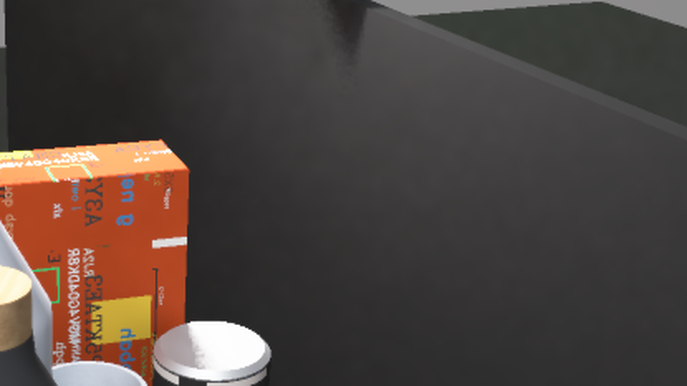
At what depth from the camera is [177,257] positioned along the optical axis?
794mm

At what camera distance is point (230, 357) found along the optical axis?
2.507 feet

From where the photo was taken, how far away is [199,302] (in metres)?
1.51

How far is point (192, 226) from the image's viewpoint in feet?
4.93

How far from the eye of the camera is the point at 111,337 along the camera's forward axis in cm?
79.4

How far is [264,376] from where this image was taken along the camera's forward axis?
0.77m

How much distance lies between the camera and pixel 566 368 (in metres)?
0.93

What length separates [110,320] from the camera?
0.79 metres
